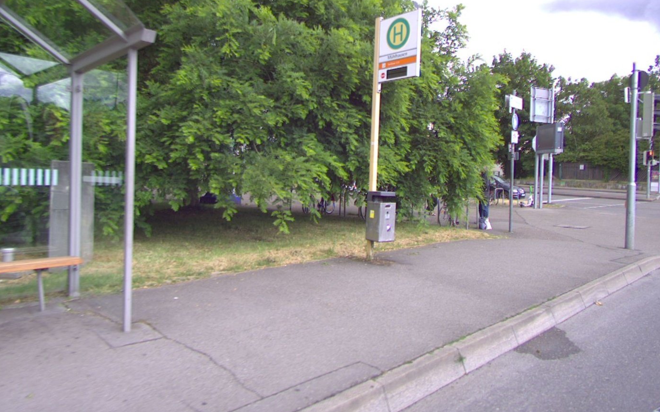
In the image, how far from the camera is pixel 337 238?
333 inches

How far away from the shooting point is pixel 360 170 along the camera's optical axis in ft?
28.8

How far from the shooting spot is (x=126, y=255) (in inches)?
265

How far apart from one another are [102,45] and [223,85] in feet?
11.1

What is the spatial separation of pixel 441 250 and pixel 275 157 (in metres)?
3.18

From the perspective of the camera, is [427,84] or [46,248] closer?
[46,248]

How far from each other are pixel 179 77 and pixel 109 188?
7.33 ft

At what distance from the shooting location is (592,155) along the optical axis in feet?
152

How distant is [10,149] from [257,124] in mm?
3586

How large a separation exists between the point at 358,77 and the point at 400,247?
291 cm

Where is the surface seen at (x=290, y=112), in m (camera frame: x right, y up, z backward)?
(-0.67, 1.49, -7.76)

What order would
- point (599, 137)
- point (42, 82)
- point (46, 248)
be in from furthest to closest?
point (599, 137)
point (42, 82)
point (46, 248)

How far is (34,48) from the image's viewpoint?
6756 millimetres

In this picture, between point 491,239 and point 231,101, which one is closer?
point 231,101

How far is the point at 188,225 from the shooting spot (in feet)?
33.9

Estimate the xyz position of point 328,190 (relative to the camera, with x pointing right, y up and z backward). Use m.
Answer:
(-0.04, 0.27, -8.60)

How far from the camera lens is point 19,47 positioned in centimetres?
663

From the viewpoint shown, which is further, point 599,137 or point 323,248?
point 599,137

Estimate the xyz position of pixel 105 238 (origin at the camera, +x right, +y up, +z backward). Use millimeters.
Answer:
(-4040, -578, -8236)

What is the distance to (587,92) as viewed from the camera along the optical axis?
50.5 m

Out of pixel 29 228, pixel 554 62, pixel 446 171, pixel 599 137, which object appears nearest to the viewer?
pixel 29 228

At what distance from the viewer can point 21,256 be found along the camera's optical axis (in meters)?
6.48

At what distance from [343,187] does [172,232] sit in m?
3.53
